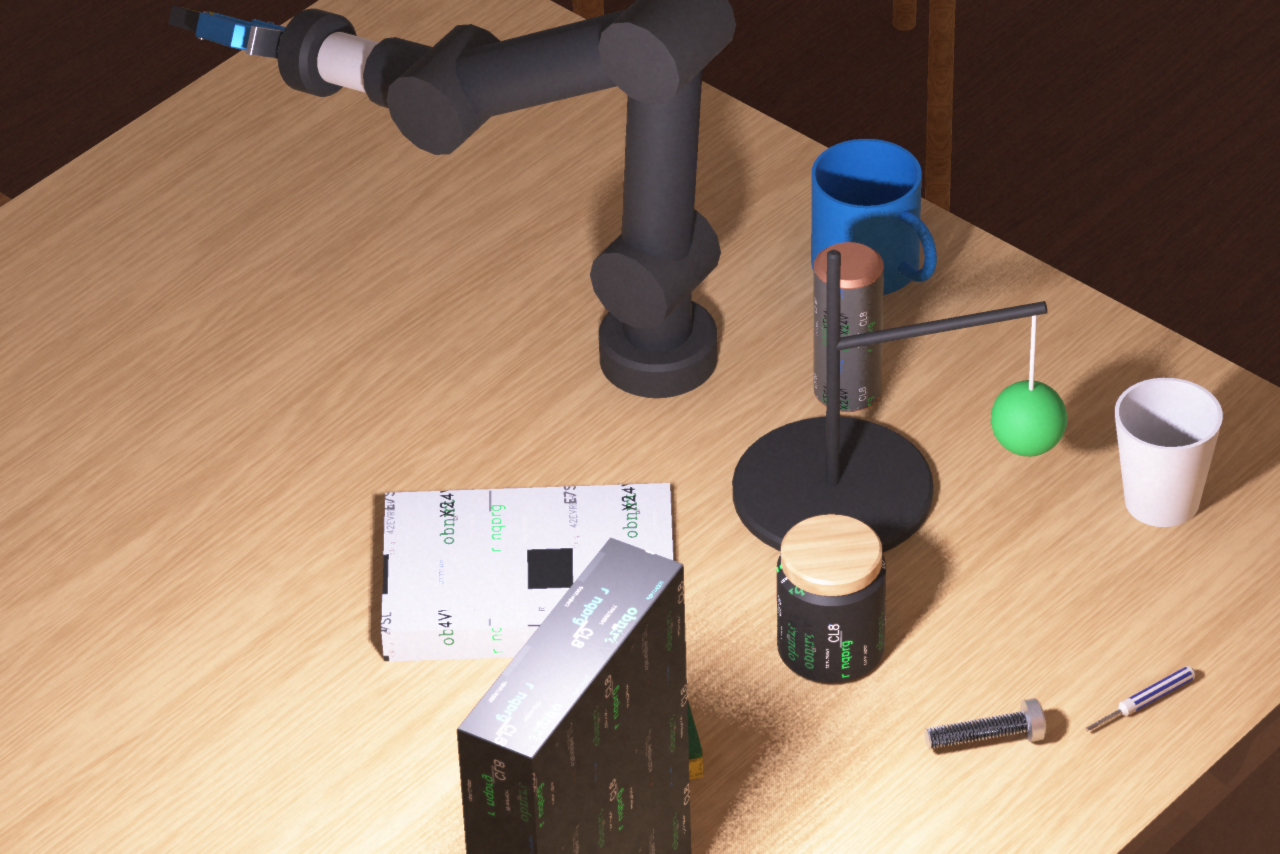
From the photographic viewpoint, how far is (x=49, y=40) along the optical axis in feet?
17.273

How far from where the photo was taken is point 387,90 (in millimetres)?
3366

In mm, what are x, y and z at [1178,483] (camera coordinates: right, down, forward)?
(399, 42, 3263)

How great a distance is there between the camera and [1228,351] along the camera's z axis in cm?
479.6

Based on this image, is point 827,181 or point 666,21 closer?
point 666,21

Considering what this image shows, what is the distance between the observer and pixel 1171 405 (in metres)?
3.301

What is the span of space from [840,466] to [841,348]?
0.140 meters

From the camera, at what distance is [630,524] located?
3272 millimetres

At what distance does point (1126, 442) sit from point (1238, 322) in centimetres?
161.1

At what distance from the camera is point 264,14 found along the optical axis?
5.292m

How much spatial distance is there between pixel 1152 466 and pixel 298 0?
7.455 ft

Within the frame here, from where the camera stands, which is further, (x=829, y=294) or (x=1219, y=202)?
(x=1219, y=202)

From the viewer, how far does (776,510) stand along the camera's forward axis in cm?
330.6

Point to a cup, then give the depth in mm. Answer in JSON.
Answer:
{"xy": [1166, 448], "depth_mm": 3234}

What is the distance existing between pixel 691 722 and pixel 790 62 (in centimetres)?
217.1

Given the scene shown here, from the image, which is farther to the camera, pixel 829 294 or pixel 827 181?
pixel 827 181

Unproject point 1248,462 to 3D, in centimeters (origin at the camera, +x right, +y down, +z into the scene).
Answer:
(46.4, 2.7, 335.2)

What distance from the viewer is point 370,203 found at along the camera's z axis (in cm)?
360.9

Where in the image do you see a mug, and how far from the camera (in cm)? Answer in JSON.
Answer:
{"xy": [872, 207], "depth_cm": 344.4}
